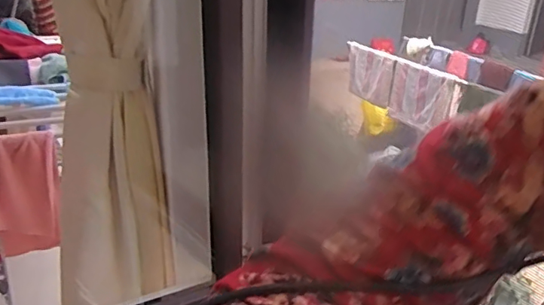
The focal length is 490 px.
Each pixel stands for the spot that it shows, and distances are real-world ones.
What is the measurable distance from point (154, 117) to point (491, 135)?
0.756 meters

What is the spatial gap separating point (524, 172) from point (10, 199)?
5.136 feet

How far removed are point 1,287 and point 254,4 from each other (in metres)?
1.328

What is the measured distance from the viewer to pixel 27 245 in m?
1.580

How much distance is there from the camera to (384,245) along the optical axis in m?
0.254

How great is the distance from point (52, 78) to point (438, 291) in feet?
6.799

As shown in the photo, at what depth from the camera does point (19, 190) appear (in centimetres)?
152.2

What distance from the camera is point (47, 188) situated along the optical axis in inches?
61.52

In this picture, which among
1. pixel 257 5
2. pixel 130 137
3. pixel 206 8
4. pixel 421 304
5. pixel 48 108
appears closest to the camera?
pixel 421 304

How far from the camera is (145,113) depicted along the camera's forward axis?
917mm

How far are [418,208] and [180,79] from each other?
2.325ft

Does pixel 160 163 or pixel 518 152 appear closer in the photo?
pixel 518 152

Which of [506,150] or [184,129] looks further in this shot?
[184,129]

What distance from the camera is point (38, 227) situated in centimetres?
157.5

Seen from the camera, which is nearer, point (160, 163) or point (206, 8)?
point (206, 8)

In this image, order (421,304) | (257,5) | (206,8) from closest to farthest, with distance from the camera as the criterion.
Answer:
(421,304) → (206,8) → (257,5)

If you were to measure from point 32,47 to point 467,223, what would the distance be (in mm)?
2596

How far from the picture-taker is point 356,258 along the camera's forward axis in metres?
0.255

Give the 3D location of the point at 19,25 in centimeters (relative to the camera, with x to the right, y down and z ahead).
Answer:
(-130.0, -64.8, 259.8)

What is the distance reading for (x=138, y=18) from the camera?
82.1 centimetres

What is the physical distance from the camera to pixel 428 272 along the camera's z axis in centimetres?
24.7

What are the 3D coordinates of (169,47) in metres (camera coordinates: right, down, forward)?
(-0.177, -0.181, 0.869)

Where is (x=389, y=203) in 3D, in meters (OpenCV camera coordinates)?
(0.064, 0.028, 0.262)
